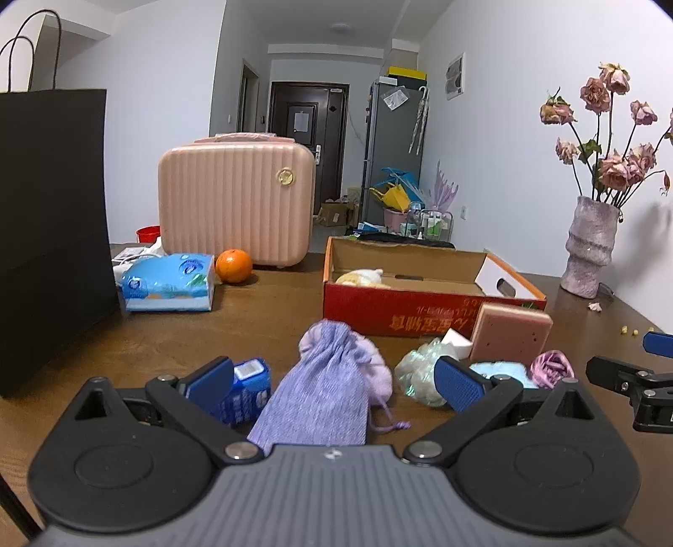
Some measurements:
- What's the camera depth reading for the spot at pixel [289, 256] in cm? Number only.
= 58.2
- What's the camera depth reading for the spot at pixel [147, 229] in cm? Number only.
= 255.1
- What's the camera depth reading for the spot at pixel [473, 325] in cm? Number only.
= 39.9
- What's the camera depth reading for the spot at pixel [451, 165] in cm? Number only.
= 214.5
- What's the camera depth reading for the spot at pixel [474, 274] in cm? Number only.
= 60.8
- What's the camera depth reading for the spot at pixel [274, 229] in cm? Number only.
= 56.1
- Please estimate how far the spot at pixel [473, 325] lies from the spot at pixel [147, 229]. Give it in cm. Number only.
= 295.3
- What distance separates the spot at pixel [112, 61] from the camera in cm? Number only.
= 197.0
